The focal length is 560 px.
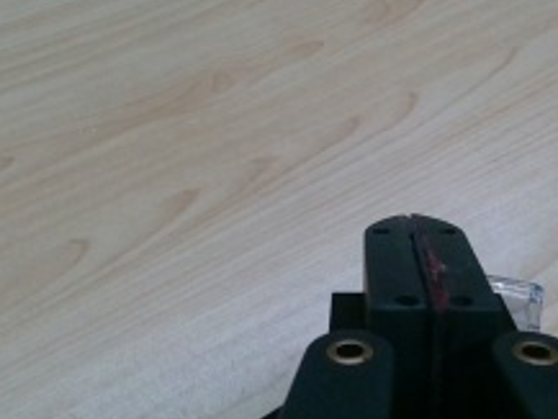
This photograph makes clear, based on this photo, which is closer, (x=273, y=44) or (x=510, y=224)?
(x=510, y=224)

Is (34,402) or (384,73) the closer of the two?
(34,402)

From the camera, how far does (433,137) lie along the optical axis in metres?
0.258

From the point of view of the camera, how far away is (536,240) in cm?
22.0

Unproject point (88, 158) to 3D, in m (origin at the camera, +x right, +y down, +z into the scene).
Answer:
(-0.087, -0.024, 0.276)

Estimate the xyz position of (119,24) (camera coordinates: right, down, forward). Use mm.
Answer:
(-87, -102, 328)

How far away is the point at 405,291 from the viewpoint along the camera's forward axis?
8.4 centimetres

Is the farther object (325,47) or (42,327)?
(325,47)

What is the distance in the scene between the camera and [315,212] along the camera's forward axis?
0.243 meters

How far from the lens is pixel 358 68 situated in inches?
11.37

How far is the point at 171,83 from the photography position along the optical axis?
29.8 cm

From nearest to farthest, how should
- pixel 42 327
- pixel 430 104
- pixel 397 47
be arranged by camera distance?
pixel 42 327 → pixel 430 104 → pixel 397 47

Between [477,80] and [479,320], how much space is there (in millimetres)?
225

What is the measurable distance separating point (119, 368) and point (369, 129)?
150mm

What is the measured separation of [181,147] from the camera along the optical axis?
0.272 m

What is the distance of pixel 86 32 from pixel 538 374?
319mm

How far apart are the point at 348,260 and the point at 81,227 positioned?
11.6 centimetres

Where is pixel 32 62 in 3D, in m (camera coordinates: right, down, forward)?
(-0.128, -0.077, 0.318)

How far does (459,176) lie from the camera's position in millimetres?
244

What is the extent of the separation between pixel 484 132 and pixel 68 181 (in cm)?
19.4

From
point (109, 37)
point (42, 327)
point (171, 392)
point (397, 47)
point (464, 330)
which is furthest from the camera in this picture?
point (109, 37)

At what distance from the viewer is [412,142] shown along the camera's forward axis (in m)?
0.257

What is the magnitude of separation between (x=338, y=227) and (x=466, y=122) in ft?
0.279
